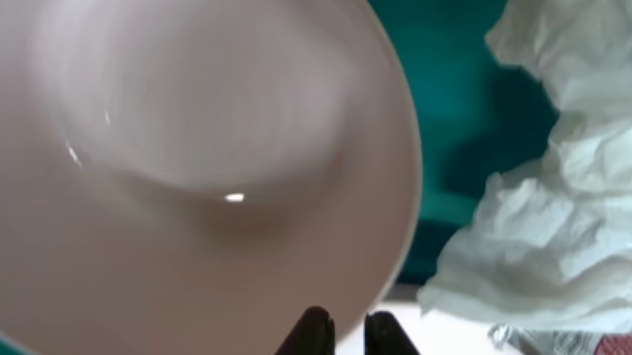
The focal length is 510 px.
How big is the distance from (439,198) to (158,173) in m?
0.084

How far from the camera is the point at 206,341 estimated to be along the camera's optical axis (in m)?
0.141

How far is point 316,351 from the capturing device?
0.077 meters

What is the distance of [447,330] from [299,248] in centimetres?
5.6

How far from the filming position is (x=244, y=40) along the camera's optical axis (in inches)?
5.18

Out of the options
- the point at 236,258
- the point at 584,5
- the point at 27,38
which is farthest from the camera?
the point at 236,258

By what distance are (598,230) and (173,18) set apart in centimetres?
11.4

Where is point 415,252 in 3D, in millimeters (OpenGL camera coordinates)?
(32, -24, -163)

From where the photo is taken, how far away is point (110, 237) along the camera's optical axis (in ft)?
0.496

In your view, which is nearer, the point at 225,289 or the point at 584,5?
the point at 584,5

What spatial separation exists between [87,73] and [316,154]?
6.5 cm

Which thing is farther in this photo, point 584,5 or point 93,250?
point 93,250

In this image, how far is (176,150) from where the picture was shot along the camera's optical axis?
0.147m

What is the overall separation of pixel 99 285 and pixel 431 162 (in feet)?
0.328

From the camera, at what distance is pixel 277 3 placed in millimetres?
126

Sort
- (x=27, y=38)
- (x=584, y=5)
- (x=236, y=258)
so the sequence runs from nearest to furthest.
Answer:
(x=584, y=5)
(x=27, y=38)
(x=236, y=258)

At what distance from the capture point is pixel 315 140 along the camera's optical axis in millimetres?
140

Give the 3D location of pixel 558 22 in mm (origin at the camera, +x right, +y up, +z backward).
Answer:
(39, 25, -79)

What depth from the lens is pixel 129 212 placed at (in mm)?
153

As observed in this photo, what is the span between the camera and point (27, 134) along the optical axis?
0.142 metres

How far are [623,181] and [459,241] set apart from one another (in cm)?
4.8

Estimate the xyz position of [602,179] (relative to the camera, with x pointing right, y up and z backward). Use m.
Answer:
(0.059, -0.001, -0.100)
